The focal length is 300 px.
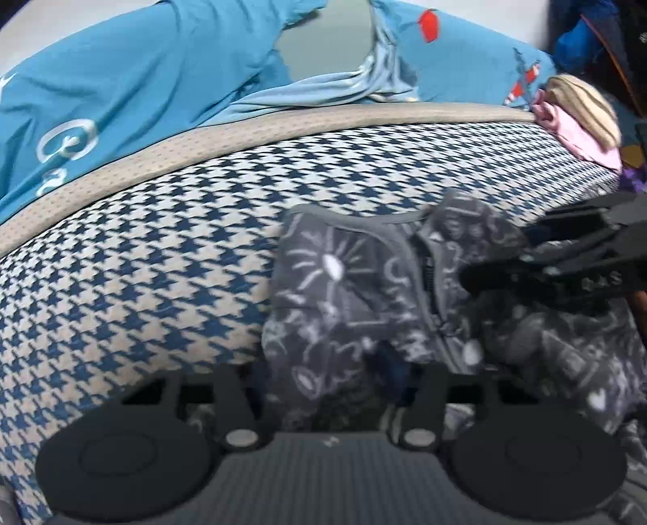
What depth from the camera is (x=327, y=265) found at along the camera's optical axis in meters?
0.153

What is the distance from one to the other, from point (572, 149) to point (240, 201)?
1.914 feet

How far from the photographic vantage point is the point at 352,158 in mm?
270

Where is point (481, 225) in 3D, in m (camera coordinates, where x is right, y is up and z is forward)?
(0.098, 0.035, 0.176)

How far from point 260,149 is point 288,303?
0.646 ft

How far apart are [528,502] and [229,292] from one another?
0.179 m

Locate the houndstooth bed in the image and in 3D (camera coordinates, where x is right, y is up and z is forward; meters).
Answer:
(141, 263), at (-0.134, 0.011, 0.184)

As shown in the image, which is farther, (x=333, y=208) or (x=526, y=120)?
(x=526, y=120)

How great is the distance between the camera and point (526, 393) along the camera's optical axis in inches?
2.85

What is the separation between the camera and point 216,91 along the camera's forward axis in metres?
0.244

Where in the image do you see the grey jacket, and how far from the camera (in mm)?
[356, 282], 159 mm

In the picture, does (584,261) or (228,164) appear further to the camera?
(228,164)

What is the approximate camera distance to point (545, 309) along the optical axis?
134 millimetres

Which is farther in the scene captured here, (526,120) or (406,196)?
(526,120)

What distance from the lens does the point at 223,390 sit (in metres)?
0.074

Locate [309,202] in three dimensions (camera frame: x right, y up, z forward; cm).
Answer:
(-1.6, 6.0, 23.0)

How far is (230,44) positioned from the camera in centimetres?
22.2

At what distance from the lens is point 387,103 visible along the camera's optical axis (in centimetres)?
33.1

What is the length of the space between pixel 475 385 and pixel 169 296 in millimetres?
174
